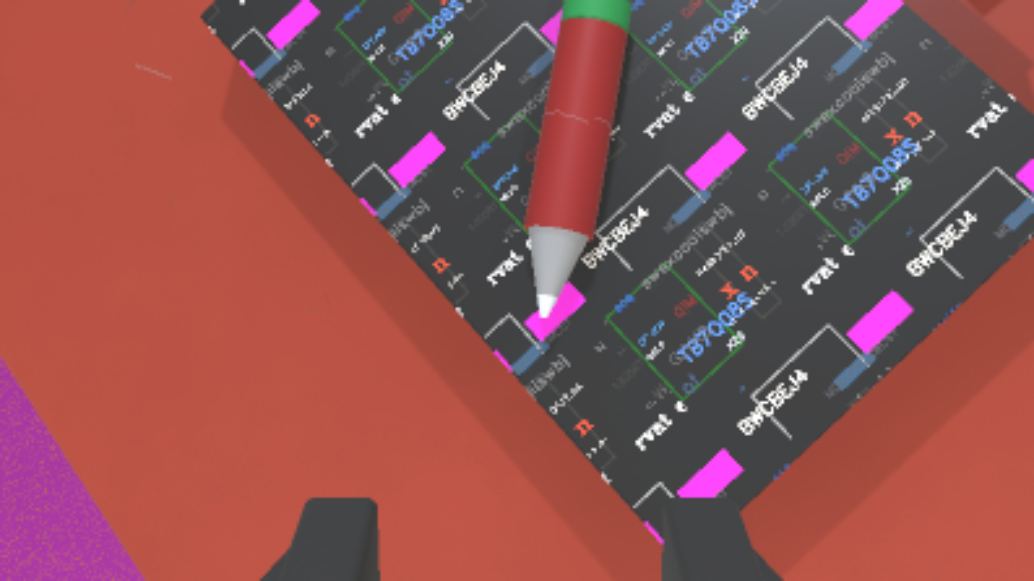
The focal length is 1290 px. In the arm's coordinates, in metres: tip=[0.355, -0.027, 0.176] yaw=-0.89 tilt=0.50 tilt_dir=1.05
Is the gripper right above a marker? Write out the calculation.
Marker: at (574, 136)
Going straight down, the gripper lands at: (677, 512)
Gap right in the image ≈ -0.022 m
Gap up in the image ≈ 0.096 m
Image right, in the arm's axes = (cos(yaw), sin(yaw)) = (cos(-0.89), sin(-0.89)) = (0.629, -0.777)
Image up, in the arm's axes = (-sin(yaw), cos(yaw)) = (0.777, 0.629)
Move = gap right × image right + gap up × image up = -0.022 × (0.629, -0.777) + 0.096 × (0.777, 0.629) = (0.061, 0.077) m
Goal = tip + move = (0.355, -0.027) + (0.061, 0.077) = (0.416, 0.050) m
Distance to move = √(0.061² + 0.077²) = 0.098 m
Lined up (within 0.02 m)? 0.098 ≥ 0.02, so no
